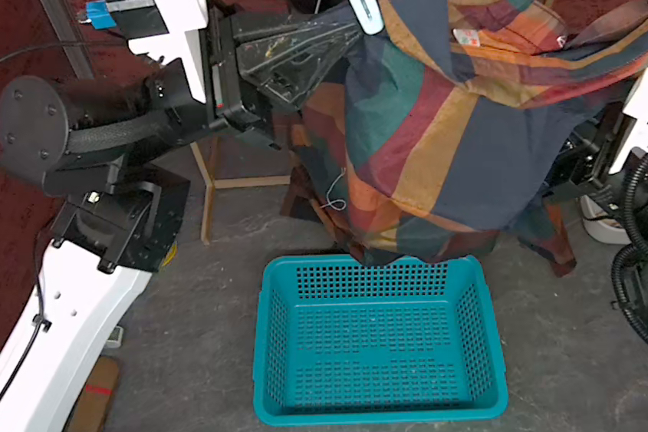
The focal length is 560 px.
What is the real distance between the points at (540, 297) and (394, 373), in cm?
29.7
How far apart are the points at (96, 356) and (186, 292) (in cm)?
57.6
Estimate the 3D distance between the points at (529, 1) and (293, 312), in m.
0.69
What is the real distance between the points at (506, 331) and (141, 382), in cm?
60.1
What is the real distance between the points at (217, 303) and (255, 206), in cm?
21.8
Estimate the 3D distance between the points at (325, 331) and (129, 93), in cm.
64.5
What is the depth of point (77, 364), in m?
0.40
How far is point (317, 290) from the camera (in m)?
0.94
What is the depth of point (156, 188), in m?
0.40
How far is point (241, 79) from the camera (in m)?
0.34
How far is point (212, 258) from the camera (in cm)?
102.5
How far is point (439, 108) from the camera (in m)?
0.41
